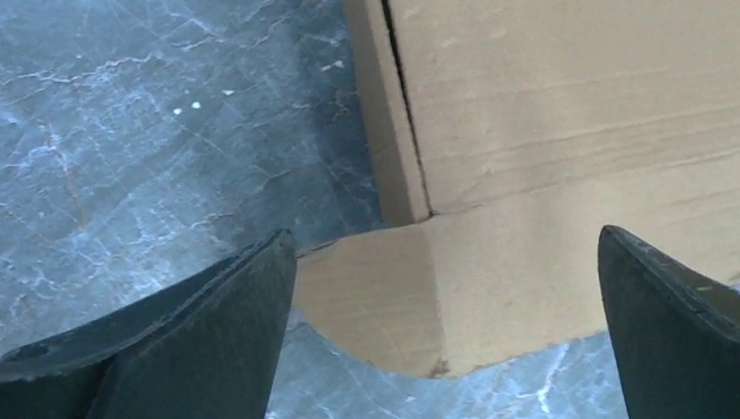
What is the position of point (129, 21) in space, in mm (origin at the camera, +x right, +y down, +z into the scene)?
(-94, -75, 235)

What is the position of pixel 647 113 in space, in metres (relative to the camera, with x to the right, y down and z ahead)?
(0.107, -0.037, 0.206)

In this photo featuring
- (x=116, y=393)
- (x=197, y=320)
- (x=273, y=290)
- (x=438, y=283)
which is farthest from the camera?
(x=438, y=283)

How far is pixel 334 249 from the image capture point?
0.196 m

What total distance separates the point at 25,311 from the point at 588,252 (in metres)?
0.208

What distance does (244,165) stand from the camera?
0.797 ft

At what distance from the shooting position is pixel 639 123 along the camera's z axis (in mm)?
206

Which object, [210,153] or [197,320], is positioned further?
[210,153]

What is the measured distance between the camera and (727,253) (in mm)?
213

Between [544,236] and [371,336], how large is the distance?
0.070 m

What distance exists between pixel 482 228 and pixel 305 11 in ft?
0.408

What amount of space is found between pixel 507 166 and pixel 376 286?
61 mm

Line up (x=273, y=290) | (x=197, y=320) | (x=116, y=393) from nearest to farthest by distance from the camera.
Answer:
1. (x=116, y=393)
2. (x=197, y=320)
3. (x=273, y=290)

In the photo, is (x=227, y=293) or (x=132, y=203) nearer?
(x=227, y=293)

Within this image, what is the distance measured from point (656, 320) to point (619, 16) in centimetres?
14.7

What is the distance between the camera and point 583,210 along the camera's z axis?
20.2cm

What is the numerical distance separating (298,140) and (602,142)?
124 millimetres

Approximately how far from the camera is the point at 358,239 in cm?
19.4

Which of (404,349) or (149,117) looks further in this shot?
(149,117)

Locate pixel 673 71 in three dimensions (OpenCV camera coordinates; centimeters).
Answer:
(12.0, -5.4, 20.8)

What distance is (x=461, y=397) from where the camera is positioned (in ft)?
0.848

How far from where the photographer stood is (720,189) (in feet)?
0.695

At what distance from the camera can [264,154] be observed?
24.4 cm
